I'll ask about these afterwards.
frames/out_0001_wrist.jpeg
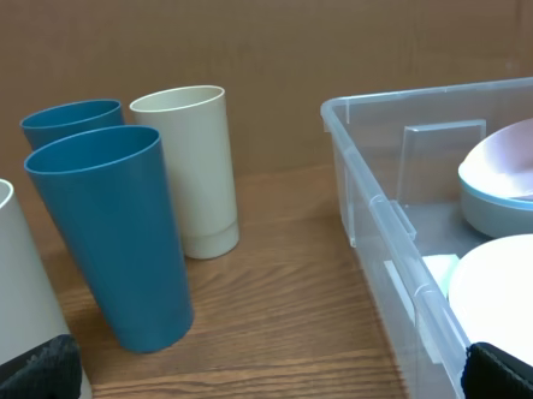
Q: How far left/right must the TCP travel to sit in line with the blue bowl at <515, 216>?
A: Right: 21.7 cm.
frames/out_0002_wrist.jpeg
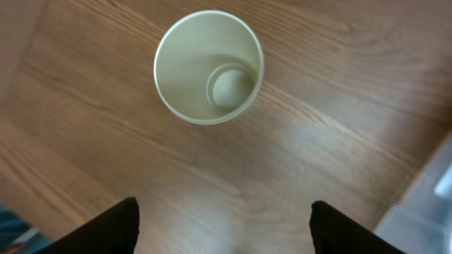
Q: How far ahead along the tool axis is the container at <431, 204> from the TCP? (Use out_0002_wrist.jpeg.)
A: 15.6 cm.
